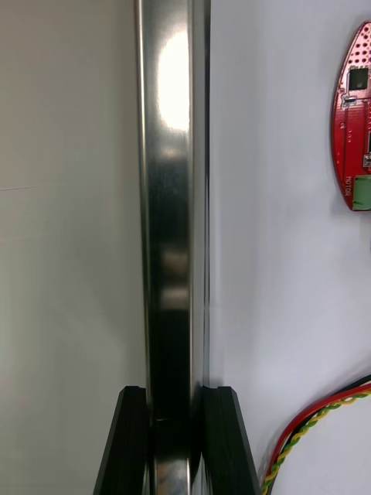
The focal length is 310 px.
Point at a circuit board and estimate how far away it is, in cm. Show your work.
Pixel: (351, 133)
Opposite edges: (351, 43), (351, 208)
Apparent size = 208 - 43 = 165 px
Real size ~ 5.3 cm
Depth = focal length * real size / apparent size = 310 * 5.3 / 165 = 10.0 cm
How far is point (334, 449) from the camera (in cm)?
13.0
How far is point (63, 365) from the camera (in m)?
0.121
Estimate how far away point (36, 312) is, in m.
0.116
